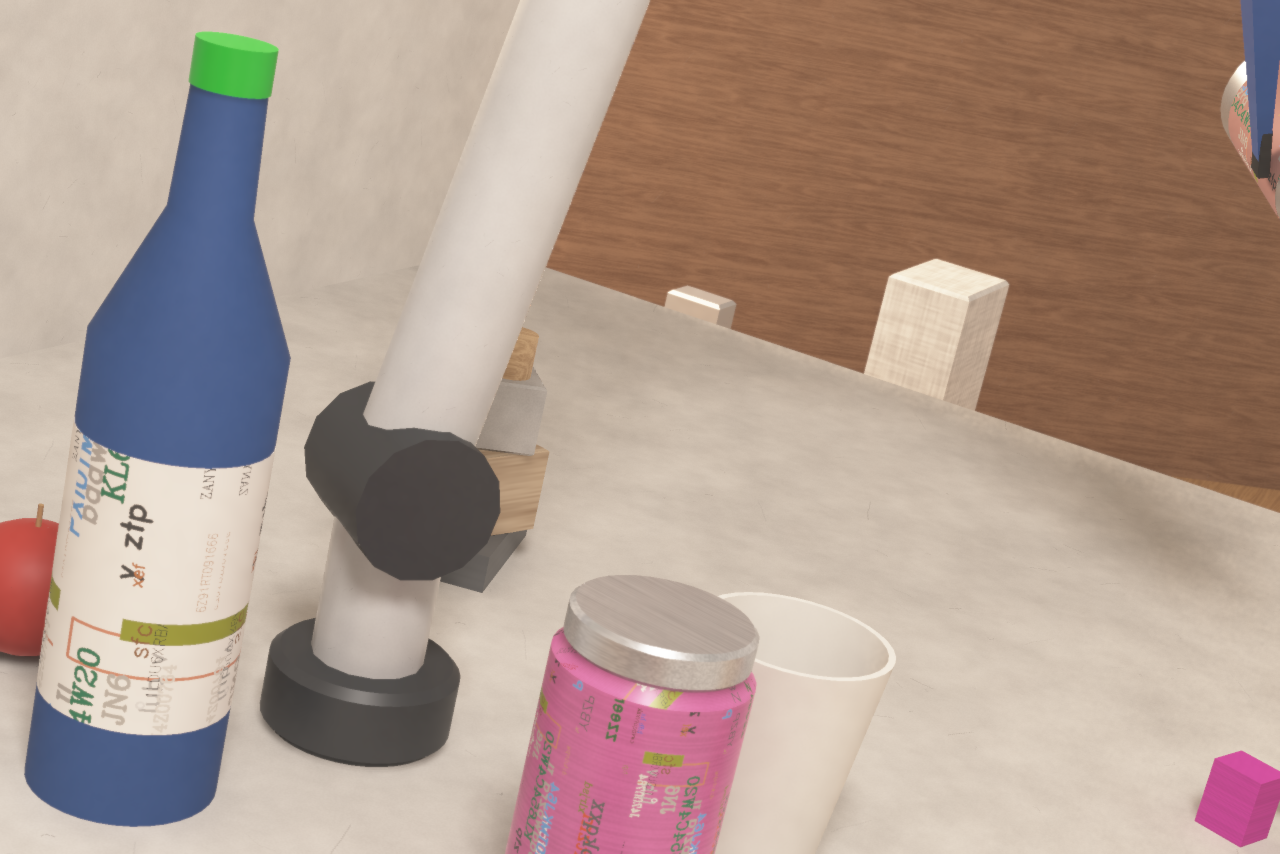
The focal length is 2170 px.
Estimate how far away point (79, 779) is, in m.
0.834
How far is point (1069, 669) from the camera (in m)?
1.210
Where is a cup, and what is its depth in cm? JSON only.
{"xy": [801, 721], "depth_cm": 86.9}
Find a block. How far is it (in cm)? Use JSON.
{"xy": [1240, 798], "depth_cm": 103.6}
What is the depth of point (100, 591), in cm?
81.2
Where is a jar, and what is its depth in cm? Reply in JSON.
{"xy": [637, 722], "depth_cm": 75.8}
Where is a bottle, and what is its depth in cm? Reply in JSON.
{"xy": [167, 480], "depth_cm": 79.6}
